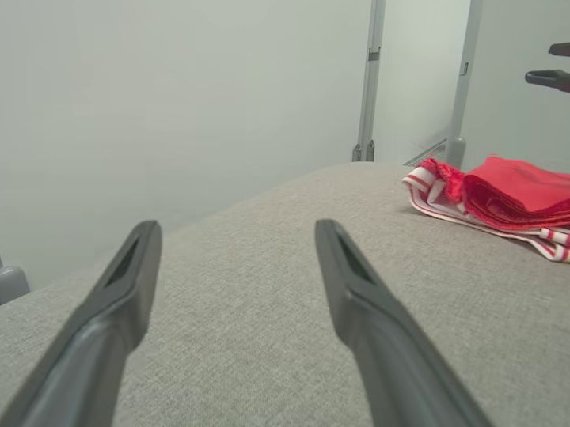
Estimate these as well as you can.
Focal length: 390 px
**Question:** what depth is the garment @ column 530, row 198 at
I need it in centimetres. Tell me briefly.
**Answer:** The depth of the garment @ column 530, row 198 is 33.1 centimetres.

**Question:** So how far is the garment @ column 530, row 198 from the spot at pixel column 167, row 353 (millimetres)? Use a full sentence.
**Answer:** Going straight from the garment @ column 530, row 198 to the spot at pixel column 167, row 353 covers 302 millimetres.

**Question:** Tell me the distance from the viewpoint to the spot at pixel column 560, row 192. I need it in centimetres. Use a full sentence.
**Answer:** The z-distance from the camera to the spot at pixel column 560, row 192 is 31.8 centimetres.

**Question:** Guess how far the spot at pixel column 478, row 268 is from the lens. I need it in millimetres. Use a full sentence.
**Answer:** The distance from the camera to the spot at pixel column 478, row 268 is 286 millimetres.

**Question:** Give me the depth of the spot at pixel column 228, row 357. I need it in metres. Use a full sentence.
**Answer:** The estimated depth of the spot at pixel column 228, row 357 from the camera is 0.200 metres.

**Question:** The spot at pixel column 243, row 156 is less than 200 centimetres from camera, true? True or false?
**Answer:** True.

